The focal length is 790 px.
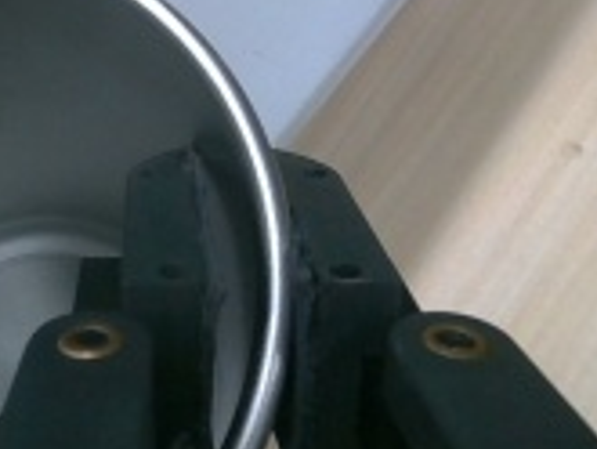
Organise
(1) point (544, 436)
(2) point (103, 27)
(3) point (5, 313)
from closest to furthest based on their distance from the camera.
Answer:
(1) point (544, 436) → (2) point (103, 27) → (3) point (5, 313)

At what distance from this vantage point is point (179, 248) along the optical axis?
0.08 m

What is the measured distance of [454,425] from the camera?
2.57 inches

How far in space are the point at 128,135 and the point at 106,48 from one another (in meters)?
0.02

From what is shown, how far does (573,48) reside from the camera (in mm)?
270

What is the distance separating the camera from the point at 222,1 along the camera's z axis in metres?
0.26

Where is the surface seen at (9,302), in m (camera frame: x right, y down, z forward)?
(-0.063, 0.017, 0.164)

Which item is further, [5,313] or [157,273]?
[5,313]

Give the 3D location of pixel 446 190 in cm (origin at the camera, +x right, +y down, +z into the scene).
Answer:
(4.3, -1.1, 24.7)

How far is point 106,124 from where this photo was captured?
0.468 feet

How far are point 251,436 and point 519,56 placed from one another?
8.49 inches

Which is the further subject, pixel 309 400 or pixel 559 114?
pixel 559 114

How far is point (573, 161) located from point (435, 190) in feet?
0.14

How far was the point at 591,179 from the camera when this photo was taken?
0.814 feet

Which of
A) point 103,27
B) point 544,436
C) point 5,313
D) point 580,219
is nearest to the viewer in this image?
point 544,436

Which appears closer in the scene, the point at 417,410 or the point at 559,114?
the point at 417,410

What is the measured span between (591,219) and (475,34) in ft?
0.24

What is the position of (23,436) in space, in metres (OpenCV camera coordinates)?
(-0.021, 0.016, 0.059)

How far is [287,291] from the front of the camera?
0.09 meters

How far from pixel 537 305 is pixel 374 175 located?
58 mm

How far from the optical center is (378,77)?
266mm

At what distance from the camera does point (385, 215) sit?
0.24 m
